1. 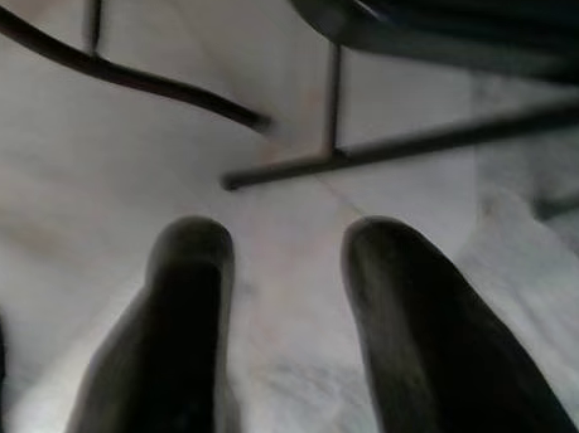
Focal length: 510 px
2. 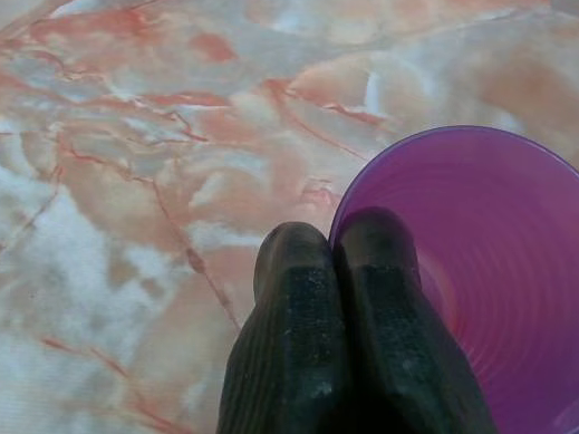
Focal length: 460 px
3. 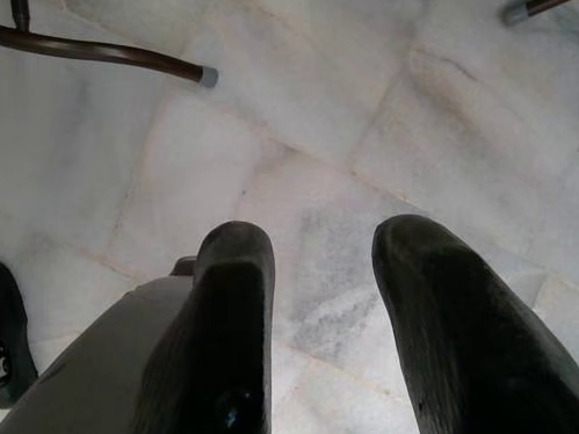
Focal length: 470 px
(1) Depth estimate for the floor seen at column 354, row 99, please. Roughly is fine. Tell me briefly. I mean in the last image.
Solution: The floor seen at column 354, row 99 sits about 65 cm away.
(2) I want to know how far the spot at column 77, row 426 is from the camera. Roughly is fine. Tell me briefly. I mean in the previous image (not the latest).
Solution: About 16 cm from the camera.
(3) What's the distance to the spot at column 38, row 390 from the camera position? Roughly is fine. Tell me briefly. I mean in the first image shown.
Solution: Estimated at 58 cm.
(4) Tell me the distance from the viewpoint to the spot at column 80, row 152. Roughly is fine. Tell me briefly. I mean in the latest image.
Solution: It's 61 cm away.
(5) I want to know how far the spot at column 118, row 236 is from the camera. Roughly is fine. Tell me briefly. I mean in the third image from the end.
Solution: That's 62 cm.
